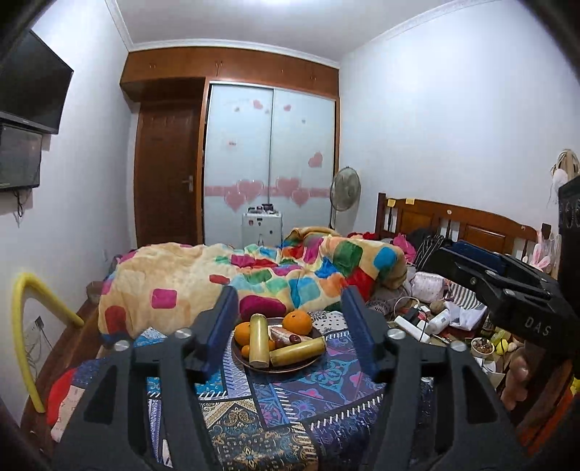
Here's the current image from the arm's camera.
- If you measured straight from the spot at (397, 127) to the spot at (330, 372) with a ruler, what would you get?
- 1.867 m.
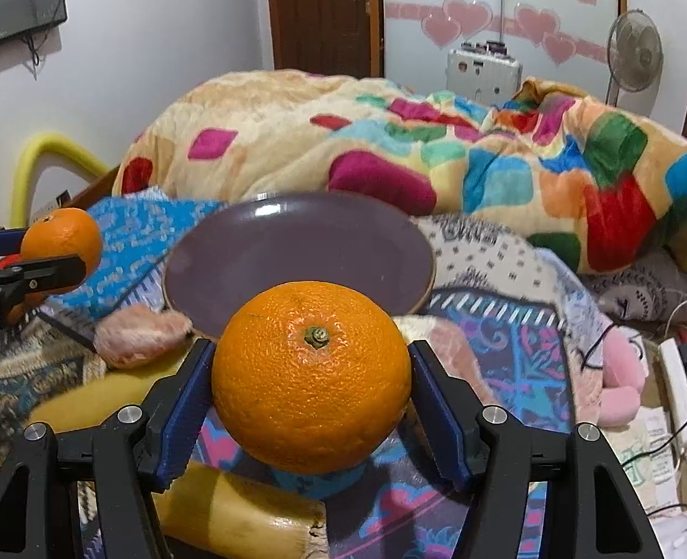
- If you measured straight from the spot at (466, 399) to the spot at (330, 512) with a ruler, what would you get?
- 0.093 m.
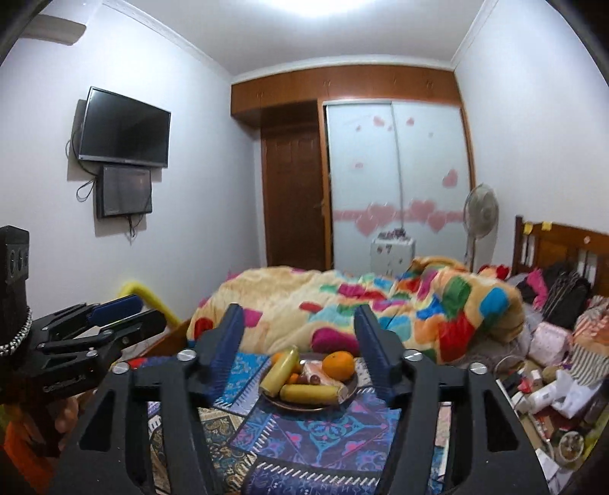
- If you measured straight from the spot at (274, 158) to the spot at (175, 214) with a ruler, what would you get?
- 1.708 m.
